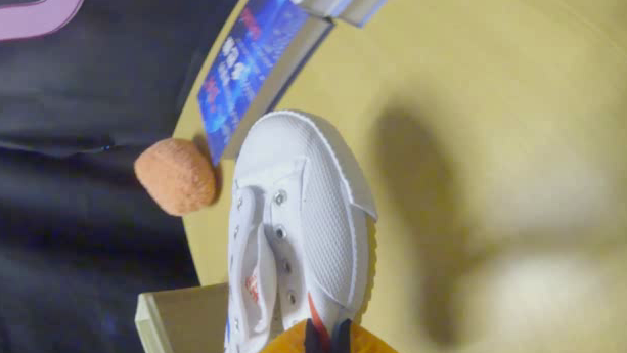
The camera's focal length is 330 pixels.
front-most of the point at (399, 291), the point at (444, 332) ... The point at (444, 332).
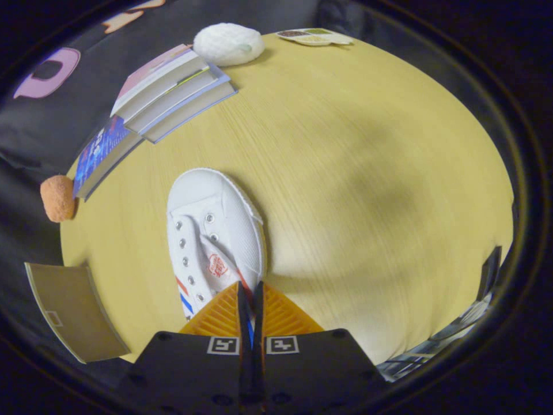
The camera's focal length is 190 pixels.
front-most of the point at (364, 244), the point at (163, 301) ... The point at (364, 244).
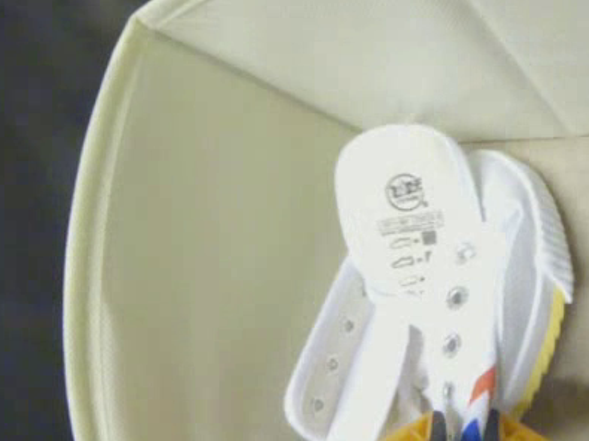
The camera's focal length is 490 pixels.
front-most of the point at (215, 46), the point at (270, 245) ... The point at (215, 46).
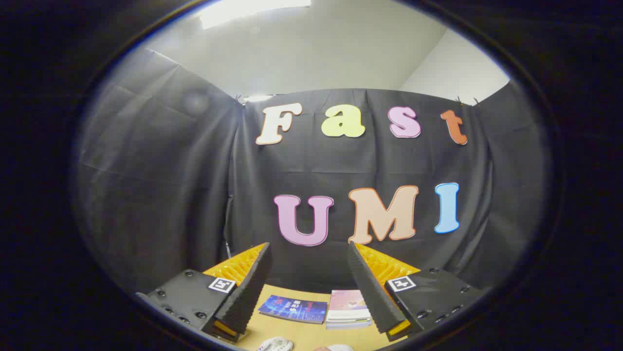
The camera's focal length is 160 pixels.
front-most of the point at (352, 97), the point at (451, 188) ... The point at (451, 188).
